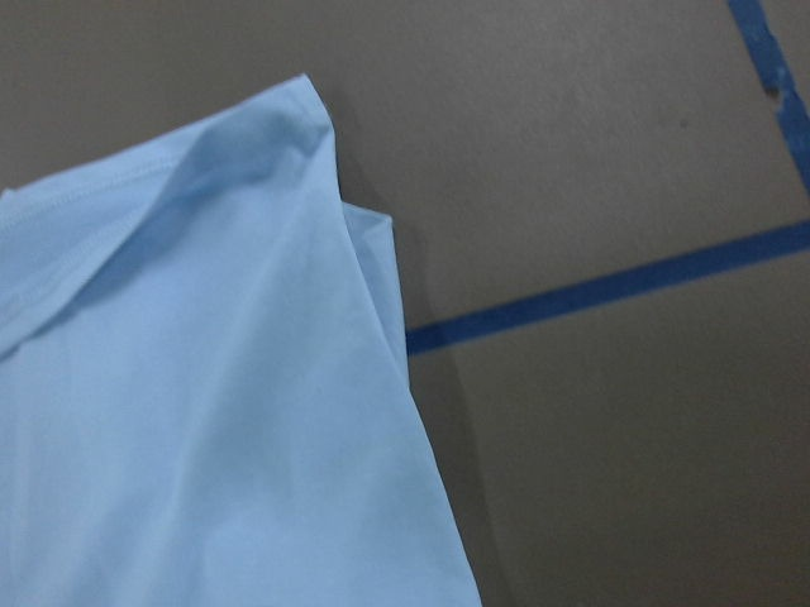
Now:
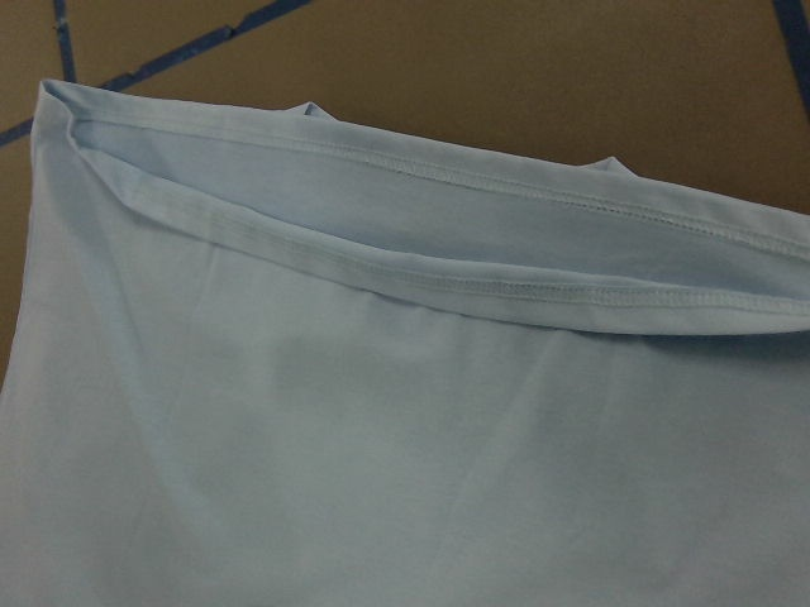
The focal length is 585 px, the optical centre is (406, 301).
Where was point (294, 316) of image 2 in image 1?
out of view
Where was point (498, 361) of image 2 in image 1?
out of view
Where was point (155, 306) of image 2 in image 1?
out of view
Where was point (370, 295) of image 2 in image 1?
out of view
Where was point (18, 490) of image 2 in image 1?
out of view
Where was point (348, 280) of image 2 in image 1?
out of view
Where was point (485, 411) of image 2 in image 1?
out of view
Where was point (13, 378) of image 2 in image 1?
out of view
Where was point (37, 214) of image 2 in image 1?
out of view
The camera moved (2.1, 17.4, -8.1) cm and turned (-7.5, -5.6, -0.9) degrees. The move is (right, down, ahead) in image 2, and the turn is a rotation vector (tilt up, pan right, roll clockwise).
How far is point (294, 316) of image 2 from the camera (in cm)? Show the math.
Same point in image 1: out of view, so can't triangulate
Estimated depth ≈ 30.9 cm
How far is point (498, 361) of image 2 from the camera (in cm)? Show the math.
Same point in image 1: out of view, so can't triangulate
Estimated depth ≈ 27.3 cm
